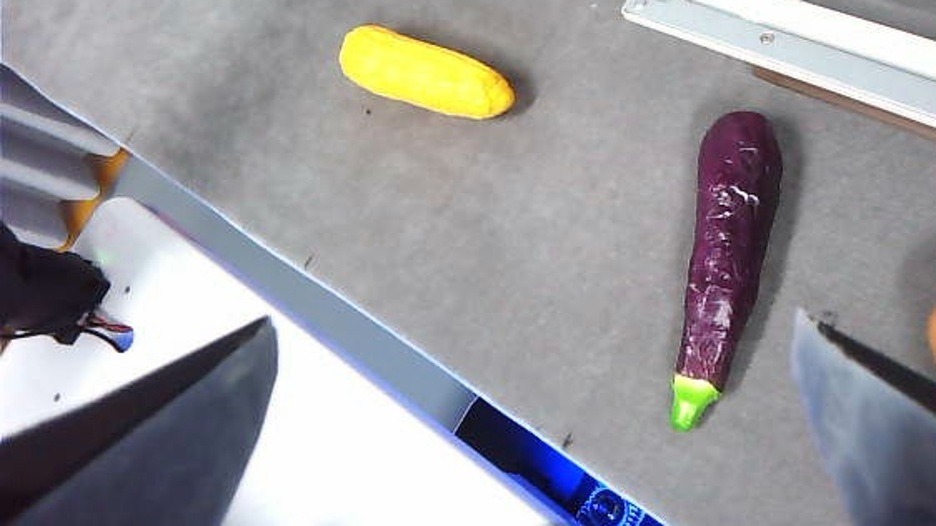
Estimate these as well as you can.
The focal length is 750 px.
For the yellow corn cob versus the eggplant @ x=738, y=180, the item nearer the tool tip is the eggplant.
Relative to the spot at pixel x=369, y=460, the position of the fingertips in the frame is higher.
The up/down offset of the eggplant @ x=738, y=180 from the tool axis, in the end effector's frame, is 0.061 m down.
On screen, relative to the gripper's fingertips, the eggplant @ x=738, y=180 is higher.
